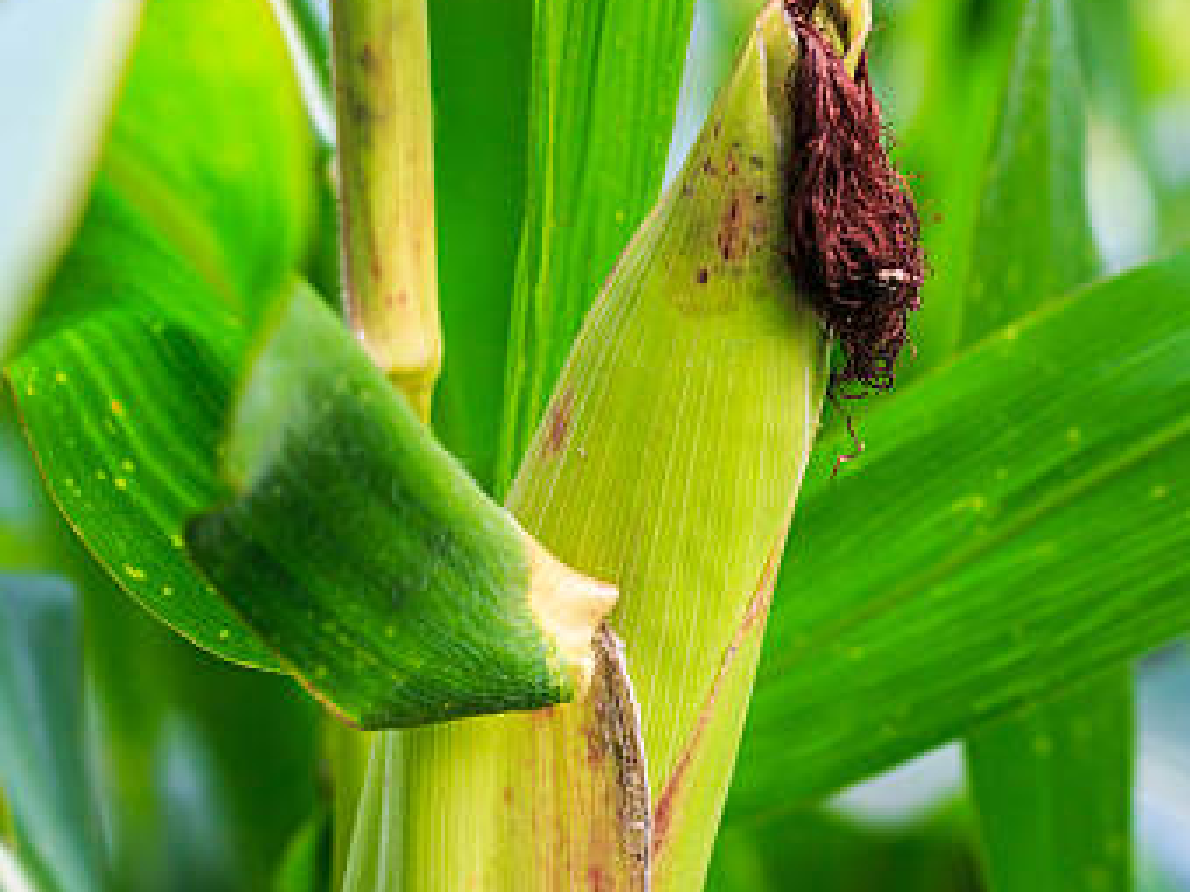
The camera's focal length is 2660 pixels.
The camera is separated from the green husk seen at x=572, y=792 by 44.2cm.
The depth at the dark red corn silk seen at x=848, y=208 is 44.9cm.
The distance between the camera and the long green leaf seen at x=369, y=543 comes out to 39.4cm.
